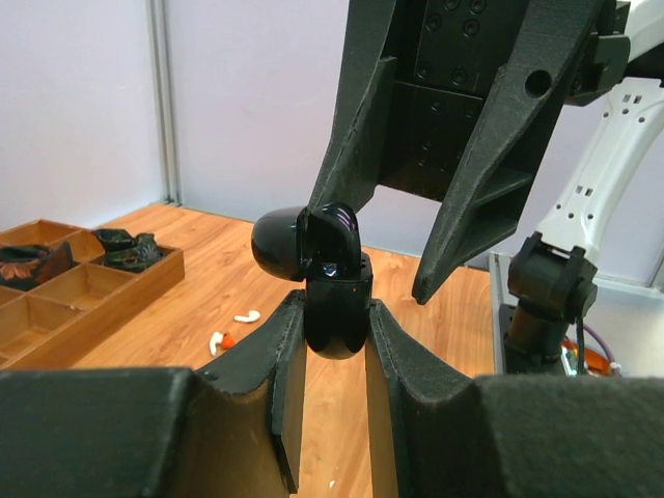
the spot at pixel (146, 194) observed depth:
90 cm
the spot at pixel (180, 291) → the spot at pixel (569, 275) length:
50 cm
camera depth of the spot at pixel (452, 67):
16 cm
